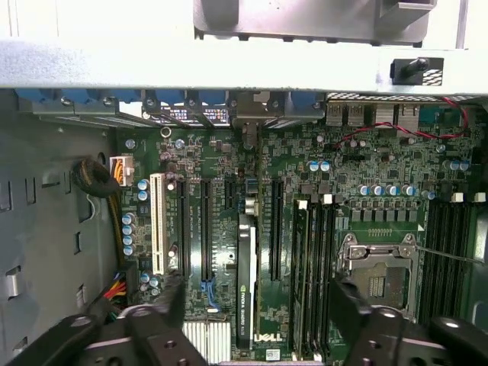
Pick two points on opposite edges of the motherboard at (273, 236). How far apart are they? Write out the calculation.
Physical size ≈ 31.3 cm
Edge pixels: (124, 236), (472, 236)
Apparent size = 472 - 124 = 348 px
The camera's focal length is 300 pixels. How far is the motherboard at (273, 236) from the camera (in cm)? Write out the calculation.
Distance = focal length · physical size / apparent size = 300 · 31.3 / 348 = 27.0 cm
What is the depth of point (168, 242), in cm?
26.5
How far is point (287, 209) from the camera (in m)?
0.265
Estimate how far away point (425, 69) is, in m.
0.108
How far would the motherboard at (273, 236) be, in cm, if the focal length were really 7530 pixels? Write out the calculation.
Distance = focal length · physical size / apparent size = 7530 · 31.3 / 348 = 677.3 cm
